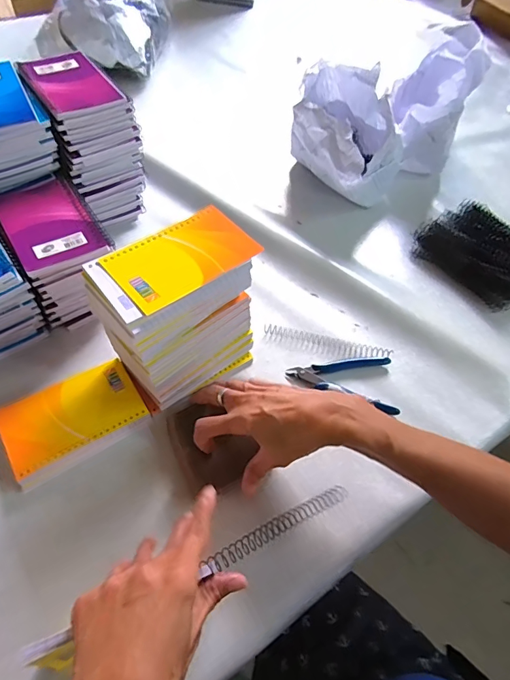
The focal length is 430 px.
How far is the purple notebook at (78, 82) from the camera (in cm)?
50.8
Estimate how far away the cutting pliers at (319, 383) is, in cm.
48.2
